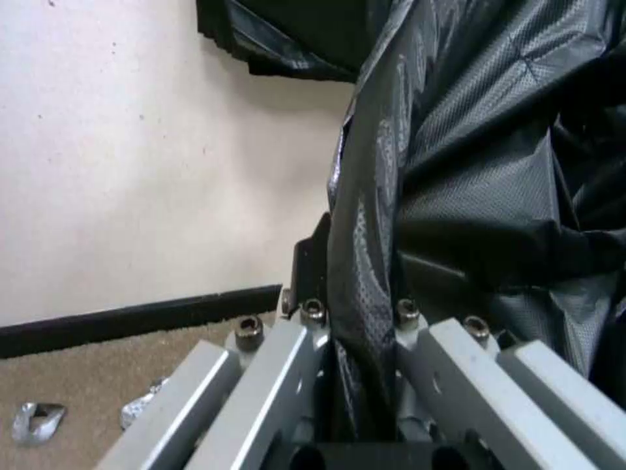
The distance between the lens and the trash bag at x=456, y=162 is 6 inches.
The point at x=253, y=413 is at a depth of 3 inches.
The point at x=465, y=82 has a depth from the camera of 6 inches.
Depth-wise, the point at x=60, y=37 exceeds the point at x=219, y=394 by 11 inches.
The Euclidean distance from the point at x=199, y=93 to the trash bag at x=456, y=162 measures 15 inches.
